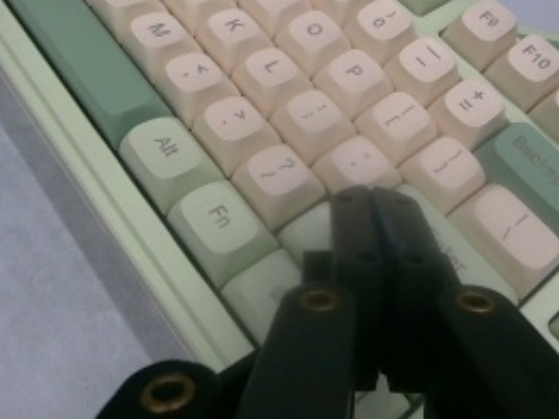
what depth is the Backspace key @ (x=551, y=179) at
In inches, please.
About 4.5 inches.
Compute the depth of point (x=426, y=340) in camera coordinates. In inches, please.
About 2.9 inches.
Give the depth of point (x=282, y=110) relative to the camera. In inches, please.
About 4.9 inches.
How far is point (x=489, y=175) from where the picture was taken in inches?
About 4.7 inches.
